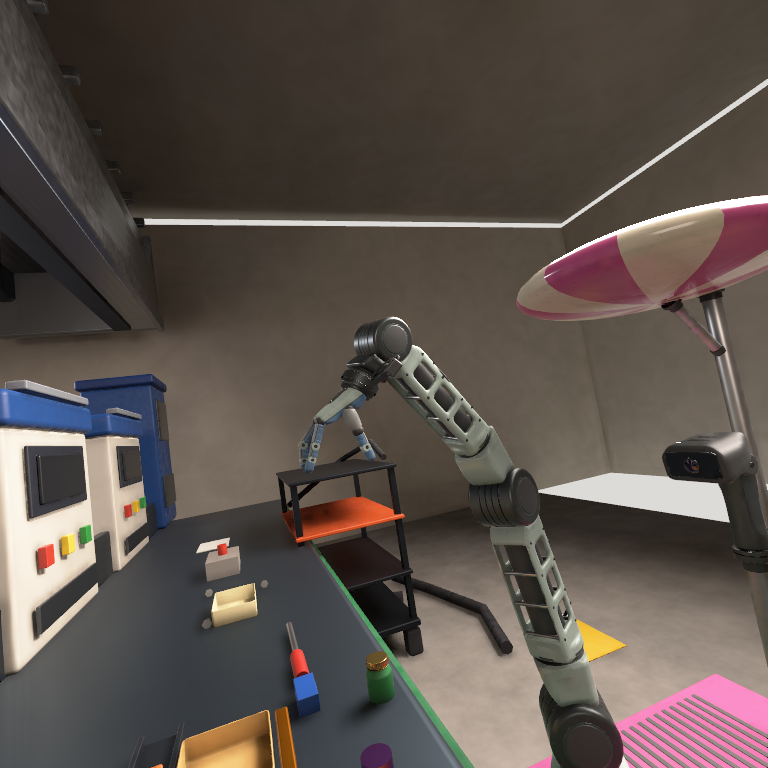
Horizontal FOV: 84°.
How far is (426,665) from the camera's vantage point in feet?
8.33

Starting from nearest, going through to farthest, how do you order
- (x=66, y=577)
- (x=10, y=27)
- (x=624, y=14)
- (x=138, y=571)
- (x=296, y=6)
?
(x=66, y=577)
(x=10, y=27)
(x=138, y=571)
(x=296, y=6)
(x=624, y=14)

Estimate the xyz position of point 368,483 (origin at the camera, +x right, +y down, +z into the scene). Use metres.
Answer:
(-0.225, 1.444, 6.124)

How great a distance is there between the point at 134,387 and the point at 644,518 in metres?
5.50

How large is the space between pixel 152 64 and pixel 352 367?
14.480 ft

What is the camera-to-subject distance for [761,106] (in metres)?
4.89

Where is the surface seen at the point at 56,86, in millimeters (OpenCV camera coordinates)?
(-1962, -1783, 2528)

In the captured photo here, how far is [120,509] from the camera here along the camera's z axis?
275.9 cm

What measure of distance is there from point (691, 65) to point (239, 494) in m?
7.27

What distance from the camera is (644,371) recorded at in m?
6.67

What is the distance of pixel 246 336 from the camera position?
5875 mm

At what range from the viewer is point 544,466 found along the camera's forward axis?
7101mm

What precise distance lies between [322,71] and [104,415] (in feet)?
11.73

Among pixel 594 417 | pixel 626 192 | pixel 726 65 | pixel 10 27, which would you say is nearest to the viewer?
pixel 10 27

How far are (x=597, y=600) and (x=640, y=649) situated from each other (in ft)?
2.09

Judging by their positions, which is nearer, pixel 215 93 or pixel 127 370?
pixel 215 93

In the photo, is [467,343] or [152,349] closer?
[152,349]

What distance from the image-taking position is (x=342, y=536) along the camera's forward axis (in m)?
5.90

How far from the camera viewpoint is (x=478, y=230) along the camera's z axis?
24.122 feet

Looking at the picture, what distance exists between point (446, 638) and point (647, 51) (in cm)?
577.6

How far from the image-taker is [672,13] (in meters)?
3.91

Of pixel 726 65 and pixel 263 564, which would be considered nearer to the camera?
pixel 263 564

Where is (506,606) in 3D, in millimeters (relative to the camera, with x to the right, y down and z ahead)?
(908, 1649, 3127)
